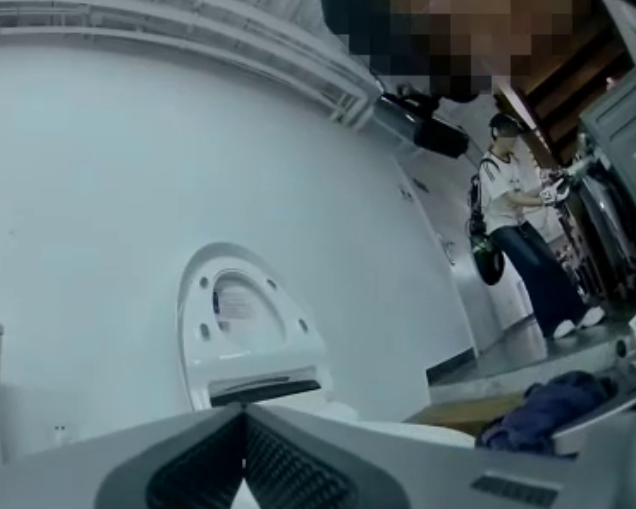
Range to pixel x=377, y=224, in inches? 69.8 inches
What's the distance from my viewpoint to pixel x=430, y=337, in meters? 1.579 meters
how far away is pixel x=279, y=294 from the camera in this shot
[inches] 31.4 inches
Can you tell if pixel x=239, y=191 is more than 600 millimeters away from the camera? yes
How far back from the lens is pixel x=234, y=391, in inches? 20.1 inches
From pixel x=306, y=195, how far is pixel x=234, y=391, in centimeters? 111.4 centimeters
